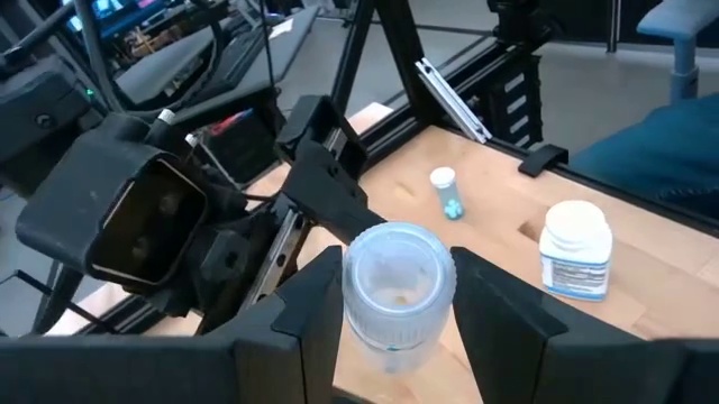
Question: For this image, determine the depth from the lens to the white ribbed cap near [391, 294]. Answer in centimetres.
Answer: It's about 9.3 centimetres away.

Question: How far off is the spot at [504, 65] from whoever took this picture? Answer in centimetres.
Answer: I'd estimate 60.9 centimetres.

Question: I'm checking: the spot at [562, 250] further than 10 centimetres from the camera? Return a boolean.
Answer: True

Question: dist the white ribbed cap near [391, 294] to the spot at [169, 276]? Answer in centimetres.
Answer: That's roughly 10.3 centimetres.

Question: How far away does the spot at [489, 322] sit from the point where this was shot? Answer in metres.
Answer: Roughly 0.079 metres.

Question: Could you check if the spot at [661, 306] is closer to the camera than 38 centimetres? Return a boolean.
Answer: True

